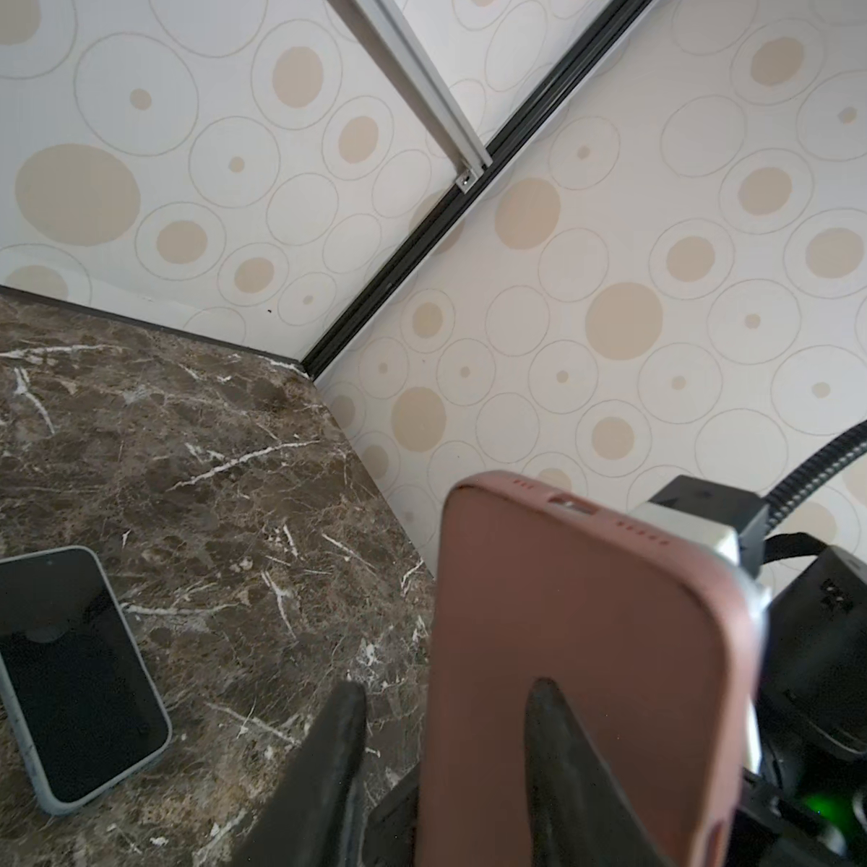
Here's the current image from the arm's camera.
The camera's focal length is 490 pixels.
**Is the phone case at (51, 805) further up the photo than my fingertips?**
no

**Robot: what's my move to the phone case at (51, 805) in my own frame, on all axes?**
0.210 m to the left, 0.196 m down, 0.085 m forward

